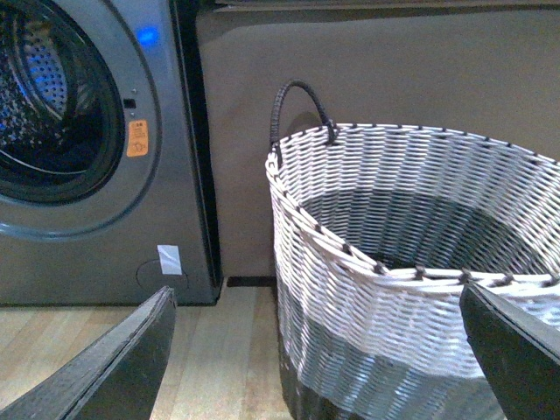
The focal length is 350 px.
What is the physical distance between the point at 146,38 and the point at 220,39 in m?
0.107

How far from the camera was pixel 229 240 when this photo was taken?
69.7 cm

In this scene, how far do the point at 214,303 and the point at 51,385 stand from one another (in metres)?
0.758

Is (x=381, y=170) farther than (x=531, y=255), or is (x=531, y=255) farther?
(x=381, y=170)

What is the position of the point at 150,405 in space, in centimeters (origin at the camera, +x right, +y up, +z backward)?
(-3.3, -4.8, -8.7)

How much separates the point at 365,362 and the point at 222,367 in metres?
0.393

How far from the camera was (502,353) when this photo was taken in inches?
3.16

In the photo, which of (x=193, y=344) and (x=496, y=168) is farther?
(x=193, y=344)

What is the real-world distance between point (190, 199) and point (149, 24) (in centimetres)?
28.3

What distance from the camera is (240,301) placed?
2.684ft

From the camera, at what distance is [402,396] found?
390mm

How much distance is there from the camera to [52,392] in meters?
0.062

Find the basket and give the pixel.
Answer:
(411, 263)

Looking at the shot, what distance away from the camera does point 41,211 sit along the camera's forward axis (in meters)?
0.661

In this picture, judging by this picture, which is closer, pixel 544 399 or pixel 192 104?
pixel 544 399

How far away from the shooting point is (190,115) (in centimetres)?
56.0

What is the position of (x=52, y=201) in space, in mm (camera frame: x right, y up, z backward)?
(-431, 24, -655)

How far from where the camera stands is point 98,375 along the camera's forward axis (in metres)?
0.066
